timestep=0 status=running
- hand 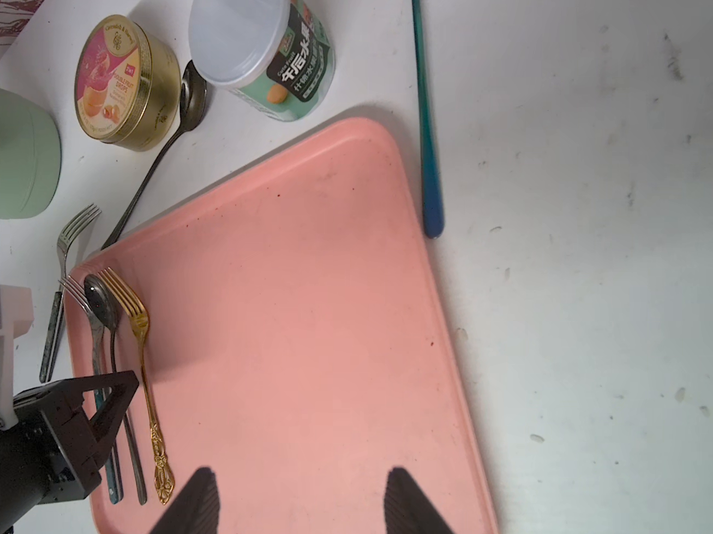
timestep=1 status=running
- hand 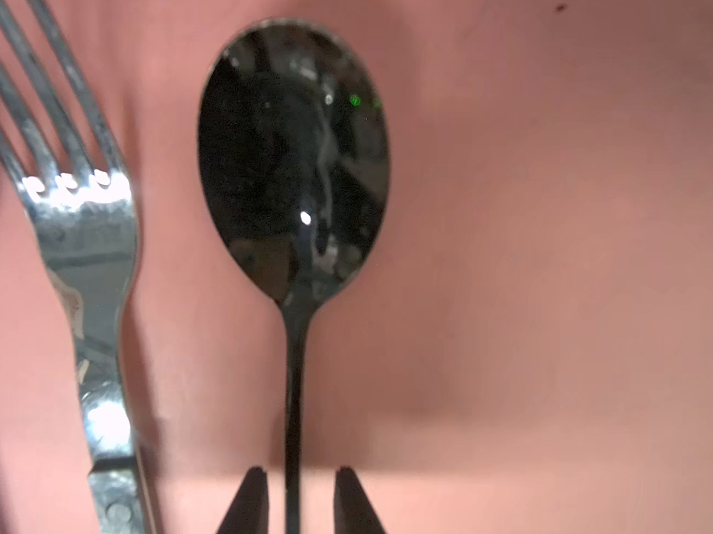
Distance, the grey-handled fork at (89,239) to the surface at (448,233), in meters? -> ~0.087 m
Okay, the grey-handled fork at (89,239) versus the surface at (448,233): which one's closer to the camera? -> The grey-handled fork at (89,239)
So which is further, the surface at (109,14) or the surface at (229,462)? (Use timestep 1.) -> The surface at (229,462)
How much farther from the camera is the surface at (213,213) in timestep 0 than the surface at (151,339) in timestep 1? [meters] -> 0.203 m
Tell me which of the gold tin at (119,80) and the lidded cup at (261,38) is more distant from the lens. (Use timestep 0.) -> The gold tin
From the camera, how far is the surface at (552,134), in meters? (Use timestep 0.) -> ~0.209 m
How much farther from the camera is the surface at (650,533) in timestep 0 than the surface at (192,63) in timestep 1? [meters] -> 0.114 m
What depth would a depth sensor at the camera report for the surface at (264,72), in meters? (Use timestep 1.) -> ~0.077 m
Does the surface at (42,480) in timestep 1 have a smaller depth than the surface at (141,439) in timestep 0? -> Yes
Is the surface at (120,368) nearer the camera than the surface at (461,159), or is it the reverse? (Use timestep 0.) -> The surface at (461,159)
